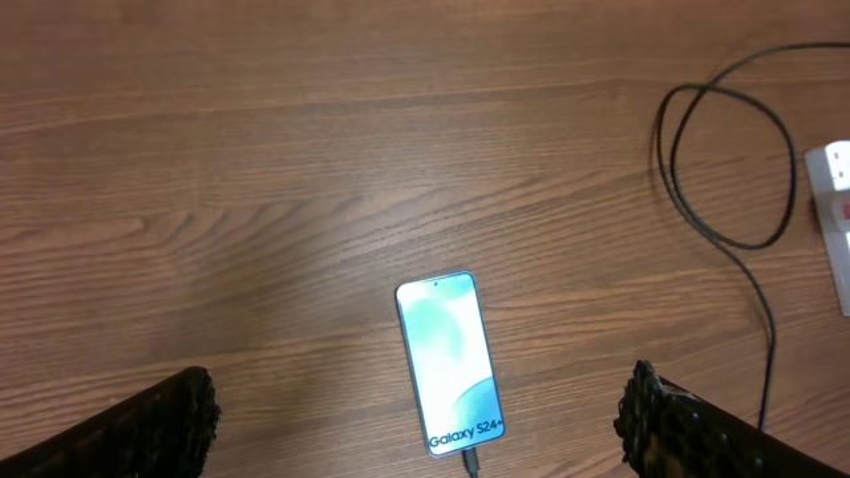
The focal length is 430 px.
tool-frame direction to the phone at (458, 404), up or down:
down
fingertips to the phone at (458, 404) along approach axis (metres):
0.218
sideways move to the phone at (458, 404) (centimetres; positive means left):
-3.0
